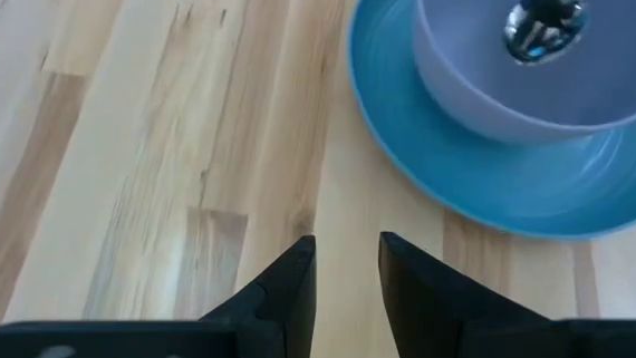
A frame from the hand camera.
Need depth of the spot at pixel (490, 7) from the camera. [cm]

26.4 cm

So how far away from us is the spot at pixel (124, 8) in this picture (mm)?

283 mm

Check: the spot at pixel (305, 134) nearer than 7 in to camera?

No

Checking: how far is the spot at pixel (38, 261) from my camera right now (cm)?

21.8 cm

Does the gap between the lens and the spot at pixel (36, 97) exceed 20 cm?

Yes

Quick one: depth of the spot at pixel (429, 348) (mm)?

71 mm

